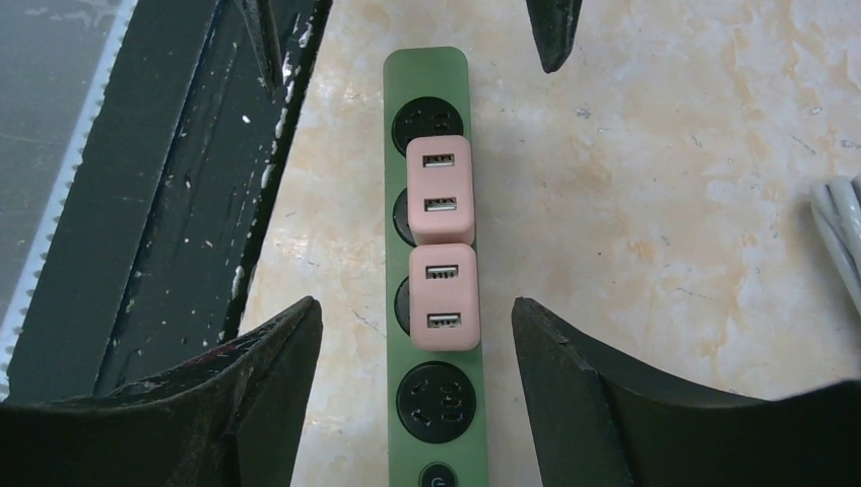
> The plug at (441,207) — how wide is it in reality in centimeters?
2.6 centimeters
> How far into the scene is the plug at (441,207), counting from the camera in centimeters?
17.1 centimeters
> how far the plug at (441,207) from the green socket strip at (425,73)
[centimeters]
9.8 centimeters
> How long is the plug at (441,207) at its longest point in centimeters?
4.2 centimeters
